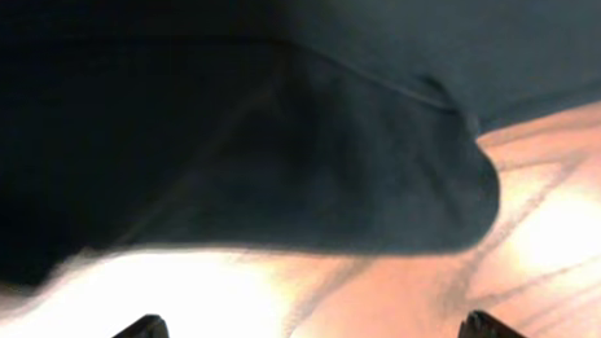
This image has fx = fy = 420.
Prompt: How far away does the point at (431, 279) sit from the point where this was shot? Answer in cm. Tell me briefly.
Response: The distance from the camera to the point at (431, 279) is 18.1 centimetres.

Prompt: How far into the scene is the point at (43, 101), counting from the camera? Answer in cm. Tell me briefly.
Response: The point at (43, 101) lies at roughly 11.3 centimetres from the camera.

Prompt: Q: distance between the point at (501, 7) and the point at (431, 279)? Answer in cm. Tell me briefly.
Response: Going straight from the point at (501, 7) to the point at (431, 279) covers 12.1 centimetres.

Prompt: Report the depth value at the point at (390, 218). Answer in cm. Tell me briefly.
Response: From the lens, the point at (390, 218) is about 16.7 centimetres away.

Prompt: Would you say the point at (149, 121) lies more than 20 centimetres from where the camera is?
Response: no

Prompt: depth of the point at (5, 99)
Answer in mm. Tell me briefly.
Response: The point at (5, 99) sits 109 millimetres from the camera.

